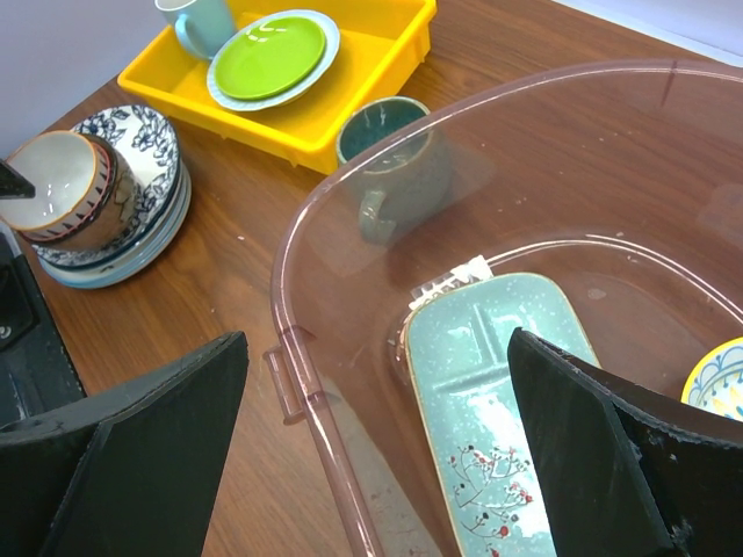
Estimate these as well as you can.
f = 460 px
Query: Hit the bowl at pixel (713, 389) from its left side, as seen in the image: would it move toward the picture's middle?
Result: No.
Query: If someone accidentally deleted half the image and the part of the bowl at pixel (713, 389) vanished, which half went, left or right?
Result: Right.
